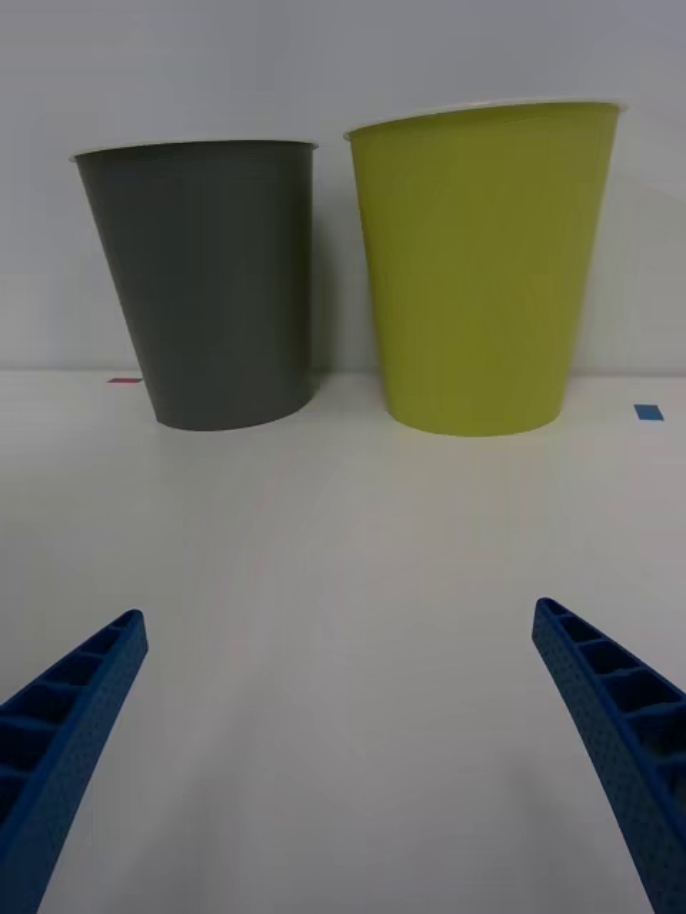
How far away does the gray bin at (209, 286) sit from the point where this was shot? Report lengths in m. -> It's roughly 0.45m from the lens.
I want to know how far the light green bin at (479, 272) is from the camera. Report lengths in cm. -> 39cm, roughly.
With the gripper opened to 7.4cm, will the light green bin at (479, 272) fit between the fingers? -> nope
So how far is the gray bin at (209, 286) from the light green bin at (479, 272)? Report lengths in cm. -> Around 21cm.
